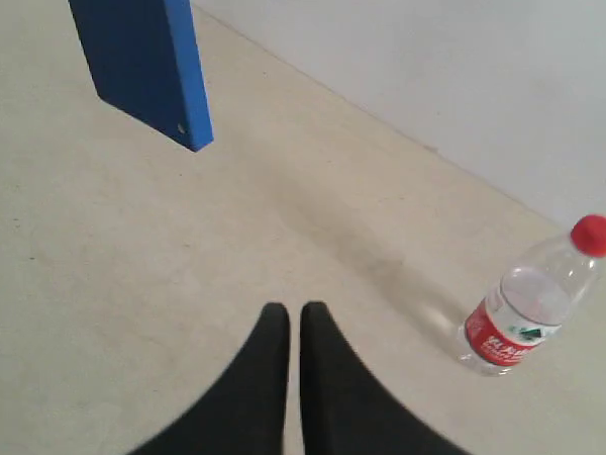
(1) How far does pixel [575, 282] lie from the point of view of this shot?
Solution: About 431 mm
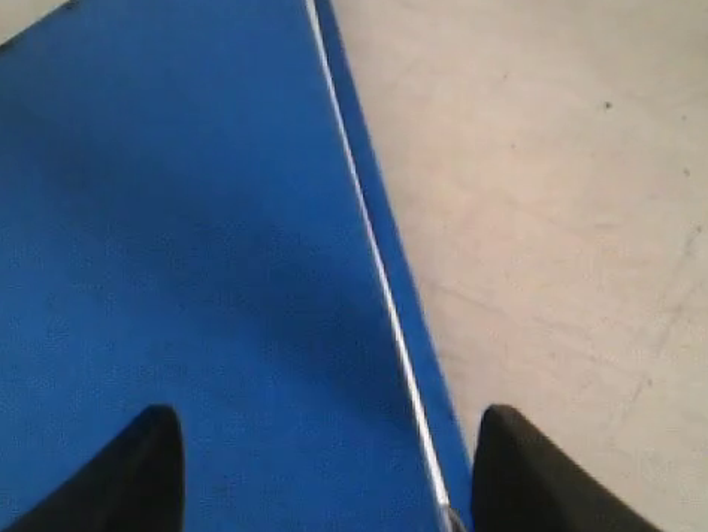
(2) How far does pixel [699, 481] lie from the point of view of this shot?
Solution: About 137 mm
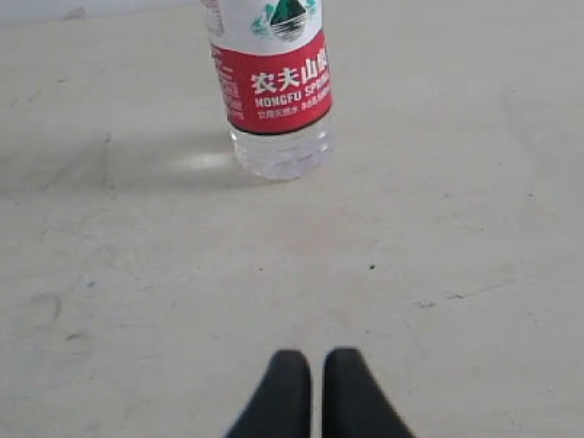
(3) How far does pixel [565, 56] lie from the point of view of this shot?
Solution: About 500 mm
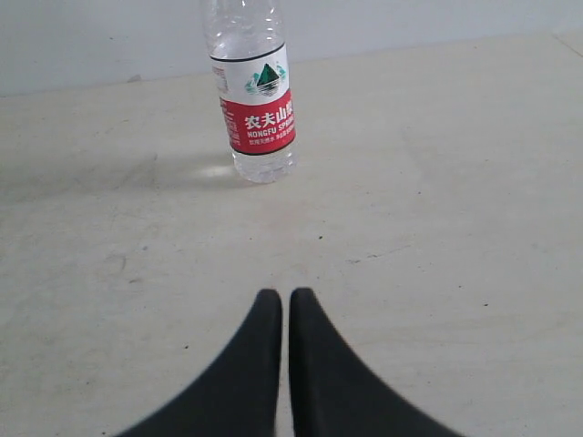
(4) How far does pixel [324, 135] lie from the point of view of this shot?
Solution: About 491 mm
